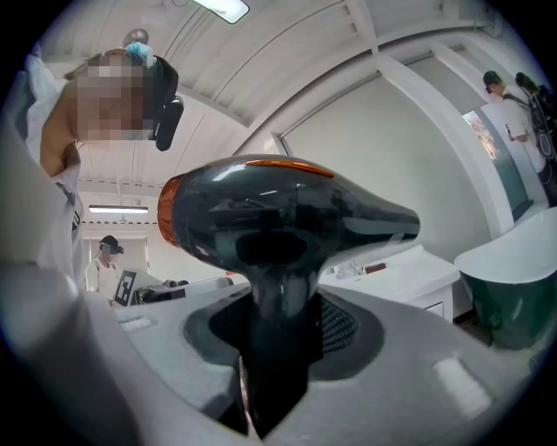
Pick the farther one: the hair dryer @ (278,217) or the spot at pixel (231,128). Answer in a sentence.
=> Out of the hair dryer @ (278,217) and the spot at pixel (231,128), the one further from the camera is the spot at pixel (231,128).
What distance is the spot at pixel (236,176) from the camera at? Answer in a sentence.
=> Along the camera's viewing axis, the spot at pixel (236,176) is 2.6 inches out.
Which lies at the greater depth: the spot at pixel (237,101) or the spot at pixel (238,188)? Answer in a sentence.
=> Ranking the spot at pixel (237,101) and the spot at pixel (238,188) by depth, the farther comes out as the spot at pixel (237,101).
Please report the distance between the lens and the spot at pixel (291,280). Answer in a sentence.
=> From the viewpoint of this photo, the spot at pixel (291,280) is 2.9 inches away.
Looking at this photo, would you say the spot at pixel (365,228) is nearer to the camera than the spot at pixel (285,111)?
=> yep
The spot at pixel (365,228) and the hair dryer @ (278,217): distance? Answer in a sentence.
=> The segment joining the spot at pixel (365,228) and the hair dryer @ (278,217) has a length of 2.1 inches.
